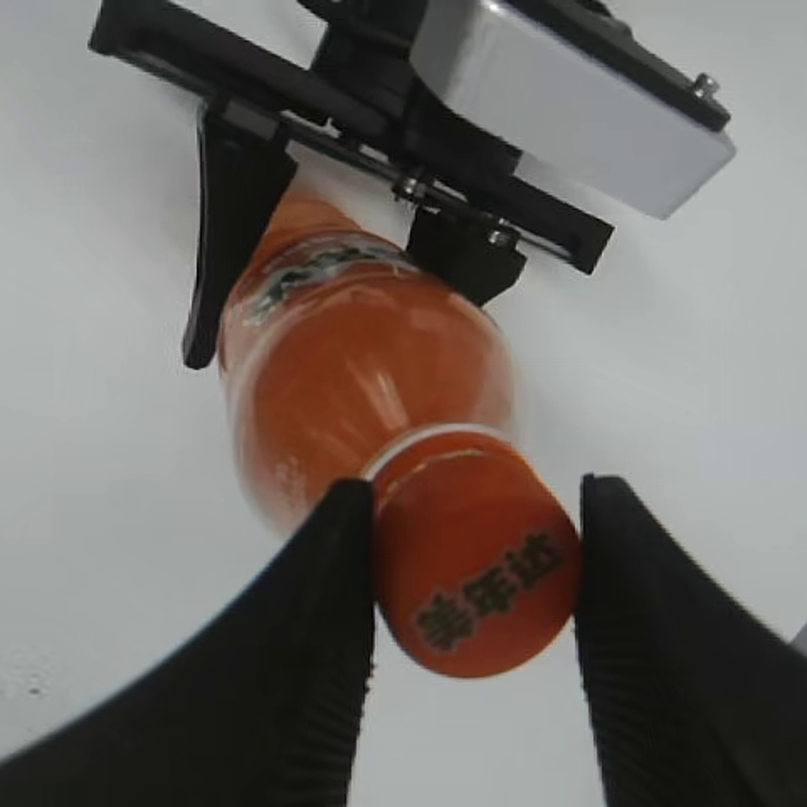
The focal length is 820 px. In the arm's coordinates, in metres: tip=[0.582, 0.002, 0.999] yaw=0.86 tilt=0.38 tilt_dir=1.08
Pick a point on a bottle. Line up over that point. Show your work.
Bottle: pixel (360, 370)
Where the gripper would land: (480, 545)
Offset right in the picture ≈ -0.007 m
Offset up in the picture ≈ 0.016 m
Picture right, in the arm's axes = (cos(yaw), sin(yaw)) = (cos(0.86), sin(0.86)) = (0.652, 0.758)
Picture up, in the arm's axes = (-sin(yaw), cos(yaw)) = (-0.758, 0.652)
Move = offset right × picture right + offset up × picture up = -0.007 × (0.652, 0.758) + 0.016 × (-0.758, 0.652) = (-0.017, 0.005) m
New position = tip + move = (0.582, 0.002) + (-0.017, 0.005) = (0.565, 0.007) m
Length of the move = √((-0.017)² + 0.005²) = 0.018 m
Already lined up (within 0.02 m)? 0.018 < 0.02, so yes
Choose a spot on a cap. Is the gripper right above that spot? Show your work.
Cap: pixel (474, 579)
Where the gripper would land: (480, 545)
Offset right in the picture ≈ -0.005 m
Offset up in the picture ≈ 0.002 m
Picture right, in the arm's axes = (cos(yaw), sin(yaw)) = (cos(0.86), sin(0.86)) = (0.652, 0.758)
Picture up, in the arm's axes = (-sin(yaw), cos(yaw)) = (-0.758, 0.652)
Move = offset right × picture right + offset up × picture up = -0.005 × (0.652, 0.758) + 0.002 × (-0.758, 0.652) = (-0.005, -0.002) m
New position = tip + move = (0.582, 0.002) + (-0.005, -0.002) = (0.577, 0.000) m
Length of the move = √((-0.005)² + (-0.002)²) = 0.005 m
Lined up (within 0.02 m)? 0.005 < 0.02, so yes
